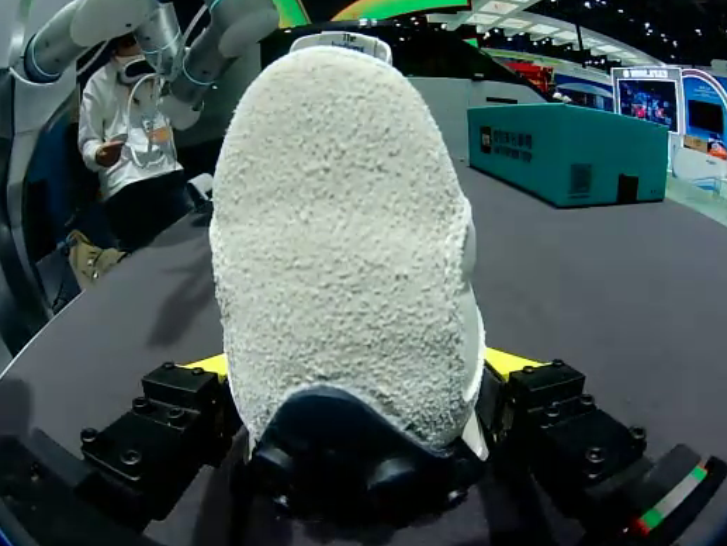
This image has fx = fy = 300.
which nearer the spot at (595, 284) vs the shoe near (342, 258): The shoe near (342, 258)
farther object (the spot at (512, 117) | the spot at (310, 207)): The spot at (512, 117)
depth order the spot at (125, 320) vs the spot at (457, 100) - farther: The spot at (457, 100)
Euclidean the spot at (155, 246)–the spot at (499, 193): 53.4 centimeters
